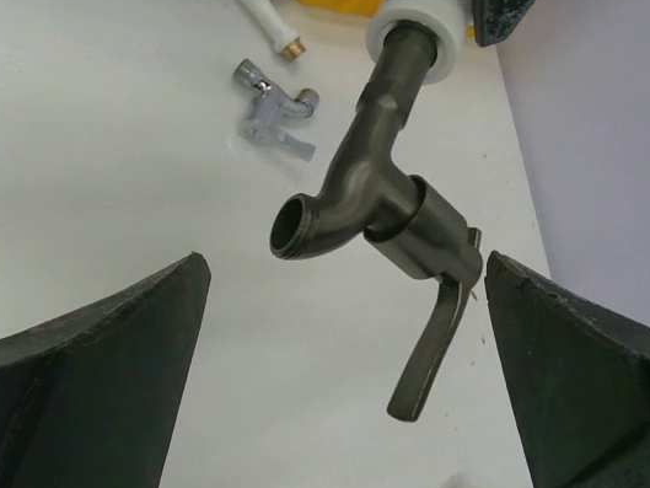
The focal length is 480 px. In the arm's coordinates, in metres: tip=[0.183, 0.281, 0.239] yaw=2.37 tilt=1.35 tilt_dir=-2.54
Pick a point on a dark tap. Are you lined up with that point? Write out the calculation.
Dark tap: at (377, 188)
Spot straight below the gripper: (111, 338)
Error right in the picture ≈ -0.009 m, after correcting for the viewing angle (in raw pixels, the point is right of the landing spot)
Error up in the picture ≈ 0.016 m
Picture right, in the arm's axes = (cos(yaw), sin(yaw)) = (cos(2.37), sin(2.37)) = (-0.717, 0.697)
Picture up, in the arm's axes = (-sin(yaw), cos(yaw)) = (-0.697, -0.717)
Move = error right * picture right + error up * picture up = -0.009 * (-0.717, 0.697) + 0.016 * (-0.697, -0.717) = (-0.005, -0.018) m
New position = tip + move = (0.183, 0.281) + (-0.005, -0.018) = (0.178, 0.263) m
Length of the move = sqrt((-0.005)^2 + (-0.018)^2) = 0.019 m
Lined up (within 0.02 m)? 0.019 < 0.02, so yes
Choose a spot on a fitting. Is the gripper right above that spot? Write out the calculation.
Fitting: at (423, 14)
Spot straight below the gripper: (111, 338)
Error right in the picture ≈ 0.011 m
Error up in the picture ≈ 0.092 m
Picture right, in the arm's axes = (cos(yaw), sin(yaw)) = (cos(2.37), sin(2.37)) = (-0.717, 0.697)
Picture up, in the arm's axes = (-sin(yaw), cos(yaw)) = (-0.697, -0.717)
Move = error right * picture right + error up * picture up = 0.011 * (-0.717, 0.697) + 0.092 * (-0.697, -0.717) = (-0.072, -0.058) m
New position = tip + move = (0.183, 0.281) + (-0.072, -0.058) = (0.111, 0.223) m
Length of the move = sqrt((-0.072)^2 + (-0.058)^2) = 0.092 m
Lined up (within 0.02 m)? 0.092 >= 0.02, so no
